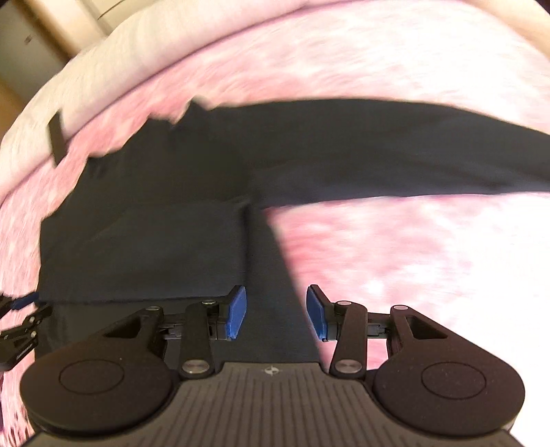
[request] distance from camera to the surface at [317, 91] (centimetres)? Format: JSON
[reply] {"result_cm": 29.0}
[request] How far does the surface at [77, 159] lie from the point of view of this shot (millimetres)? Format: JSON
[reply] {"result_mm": 438}
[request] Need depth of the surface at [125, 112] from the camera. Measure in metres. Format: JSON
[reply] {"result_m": 0.435}
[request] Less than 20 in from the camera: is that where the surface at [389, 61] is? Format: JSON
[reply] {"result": true}
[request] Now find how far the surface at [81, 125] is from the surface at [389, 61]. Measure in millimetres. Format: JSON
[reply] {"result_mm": 729}
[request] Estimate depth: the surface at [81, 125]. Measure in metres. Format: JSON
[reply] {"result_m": 0.497}
